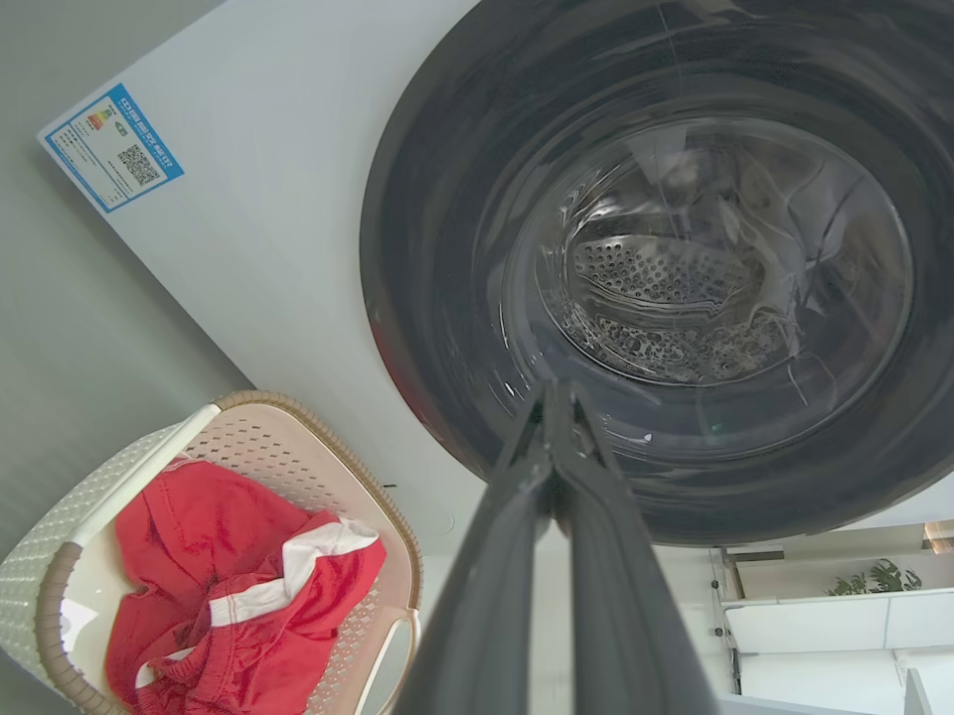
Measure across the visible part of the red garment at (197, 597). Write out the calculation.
Physical span ≈ 18.8 cm
Opposite edges: (124, 568), (330, 651)
Apparent span = √((330 - 124)² + (651 - 568)²) = 222 px
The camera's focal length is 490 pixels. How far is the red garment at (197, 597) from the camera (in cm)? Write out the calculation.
Distance from the camera = focal length · physical span / apparent span = 490 · 18.8 / 222 = 41.5 cm
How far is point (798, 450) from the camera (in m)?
0.441
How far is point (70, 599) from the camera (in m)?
0.340
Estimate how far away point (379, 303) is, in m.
0.418
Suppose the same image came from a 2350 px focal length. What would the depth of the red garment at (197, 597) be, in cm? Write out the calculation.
Distance from the camera = focal length · physical span / apparent span = 2350 · 18.8 / 222 = 199.0 cm
